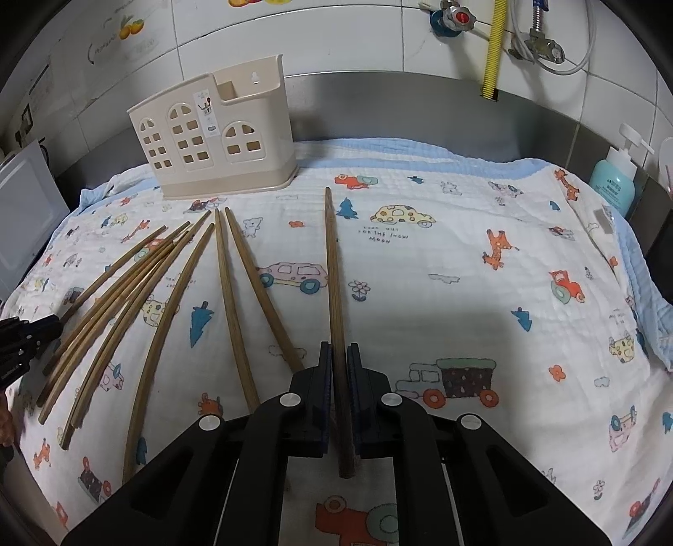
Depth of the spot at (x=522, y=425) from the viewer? 0.096 meters
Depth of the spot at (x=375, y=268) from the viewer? 0.174 meters
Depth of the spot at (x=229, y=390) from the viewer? 0.125 meters
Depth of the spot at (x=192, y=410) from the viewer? 0.117 meters
